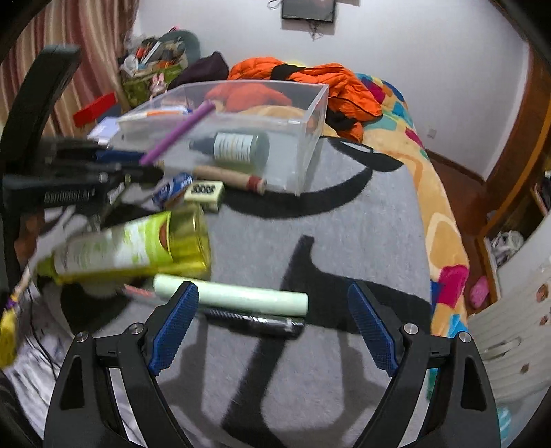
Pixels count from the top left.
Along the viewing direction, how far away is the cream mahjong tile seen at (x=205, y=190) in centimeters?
19 centimeters.
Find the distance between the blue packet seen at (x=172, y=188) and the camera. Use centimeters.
Its depth is about 20 centimeters.
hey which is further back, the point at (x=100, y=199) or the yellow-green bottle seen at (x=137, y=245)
The yellow-green bottle seen at (x=137, y=245) sits farther back.
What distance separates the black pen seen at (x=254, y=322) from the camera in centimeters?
Somewhere near 12 centimeters.
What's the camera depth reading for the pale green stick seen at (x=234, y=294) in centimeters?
13 centimeters.
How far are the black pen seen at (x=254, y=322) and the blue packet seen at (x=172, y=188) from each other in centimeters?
Approximately 16 centimeters.
